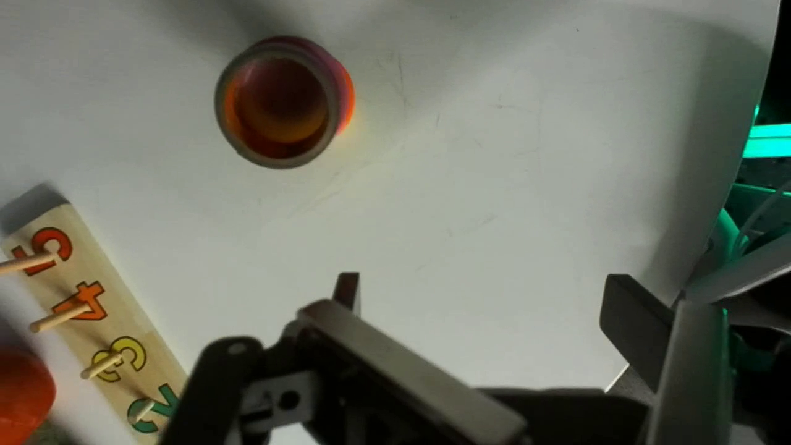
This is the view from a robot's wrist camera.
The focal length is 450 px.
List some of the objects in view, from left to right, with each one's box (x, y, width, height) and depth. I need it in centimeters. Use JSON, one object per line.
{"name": "wooden number peg board", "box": [2, 204, 184, 240], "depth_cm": 31.7}
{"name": "orange cup", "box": [215, 36, 140, 132], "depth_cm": 20.4}

